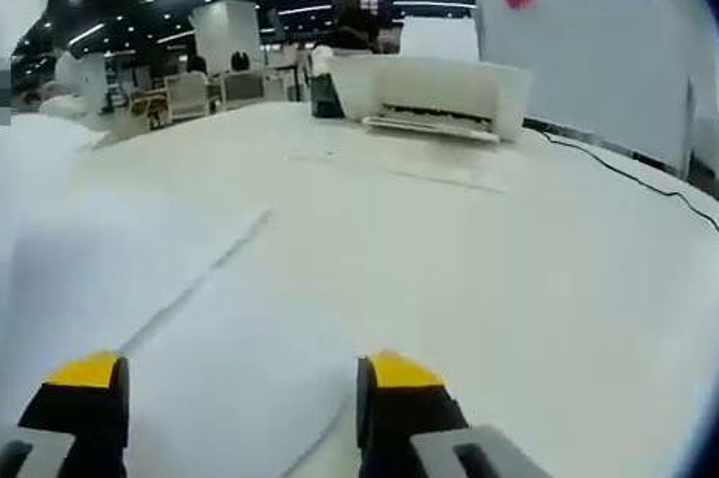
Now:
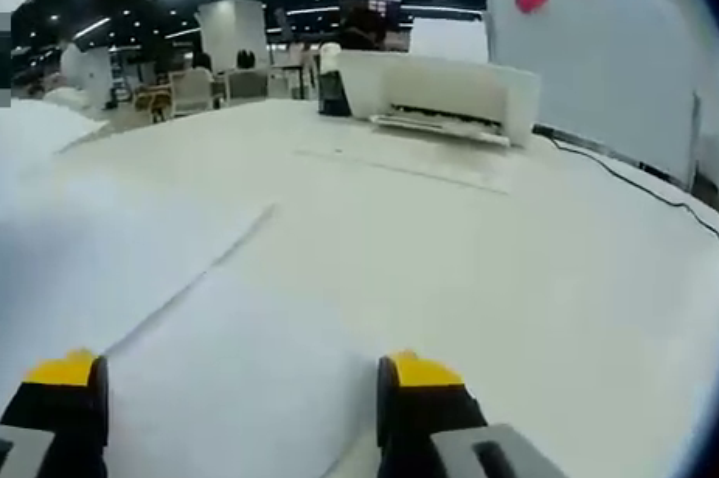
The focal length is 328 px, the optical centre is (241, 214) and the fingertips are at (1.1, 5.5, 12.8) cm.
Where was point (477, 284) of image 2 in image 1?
[463, 283]
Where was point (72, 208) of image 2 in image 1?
[79, 220]
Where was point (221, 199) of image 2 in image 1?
[220, 207]
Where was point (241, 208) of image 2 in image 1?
[240, 212]
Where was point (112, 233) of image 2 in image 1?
[119, 243]
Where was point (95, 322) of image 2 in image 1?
[104, 326]
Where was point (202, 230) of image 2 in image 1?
[203, 238]
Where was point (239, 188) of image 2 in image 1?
[237, 196]
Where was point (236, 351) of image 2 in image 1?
[236, 350]
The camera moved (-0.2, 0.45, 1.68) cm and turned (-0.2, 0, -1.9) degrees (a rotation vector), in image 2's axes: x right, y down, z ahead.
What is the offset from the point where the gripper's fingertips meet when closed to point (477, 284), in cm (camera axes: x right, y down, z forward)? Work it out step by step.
Match in image 1: (463, 283)
Lens distortion: too large to triangulate
Estimated depth: about 15.2 cm
Right of the camera: about 13.7 cm
Down from the camera: about 4.1 cm
Offset = (right, down, depth) - fingertips = (13.7, 4.1, 15.2) - (1.1, 5.5, 12.8) = (12.6, -1.4, 2.4) cm
If I closed now, would that point be between the fingertips? no
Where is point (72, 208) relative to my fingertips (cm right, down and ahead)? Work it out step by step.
Match in image 1: (79, 220)
Lens distortion: too large to triangulate
Estimated depth: about 30.2 cm
Right of the camera: about -17.3 cm
Down from the camera: about -0.6 cm
Offset = (right, down, depth) - fingertips = (-17.3, -0.6, 30.2) - (1.1, 5.5, 12.8) = (-18.4, -6.1, 17.4) cm
If I closed now, would that point be between the fingertips? no
